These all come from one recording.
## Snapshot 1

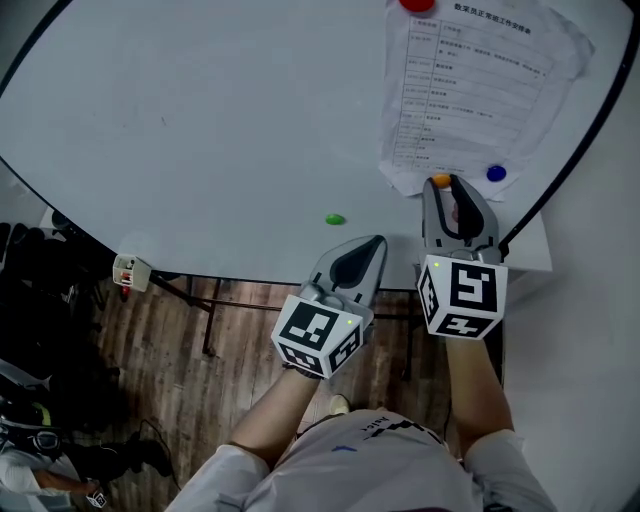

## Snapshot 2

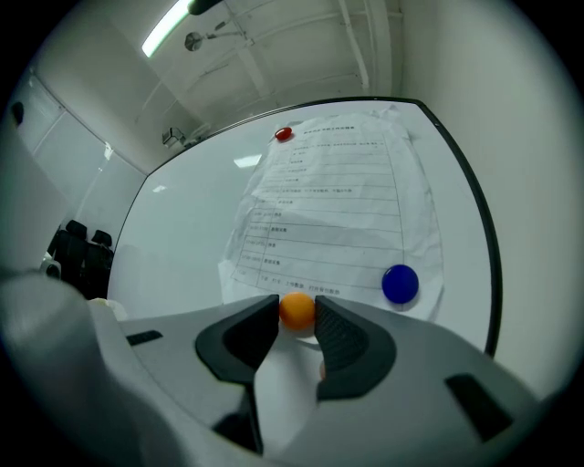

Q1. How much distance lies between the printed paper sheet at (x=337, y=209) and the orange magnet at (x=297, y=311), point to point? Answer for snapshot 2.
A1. Somewhere around 10 cm.

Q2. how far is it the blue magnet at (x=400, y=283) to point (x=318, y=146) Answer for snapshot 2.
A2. ~18 cm

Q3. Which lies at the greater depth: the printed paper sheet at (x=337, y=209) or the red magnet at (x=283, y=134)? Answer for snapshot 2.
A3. That would be the red magnet.

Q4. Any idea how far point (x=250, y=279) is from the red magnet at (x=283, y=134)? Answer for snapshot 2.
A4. Around 21 cm, point to point.

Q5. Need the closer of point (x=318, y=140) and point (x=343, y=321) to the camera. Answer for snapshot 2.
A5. Looks like point (x=343, y=321).

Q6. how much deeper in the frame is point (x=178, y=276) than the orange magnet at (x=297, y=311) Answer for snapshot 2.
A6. About 5 cm.

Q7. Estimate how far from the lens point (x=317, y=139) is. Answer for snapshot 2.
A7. 17 cm from the camera.

